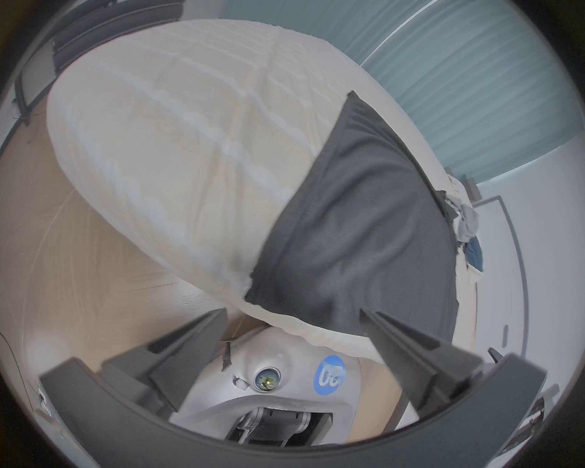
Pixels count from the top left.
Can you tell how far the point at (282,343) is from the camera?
26.1 cm
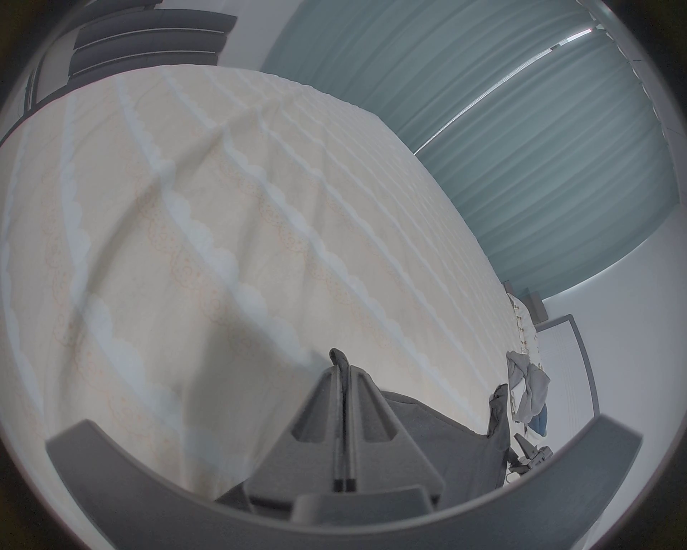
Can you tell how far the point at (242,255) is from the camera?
11.5 cm
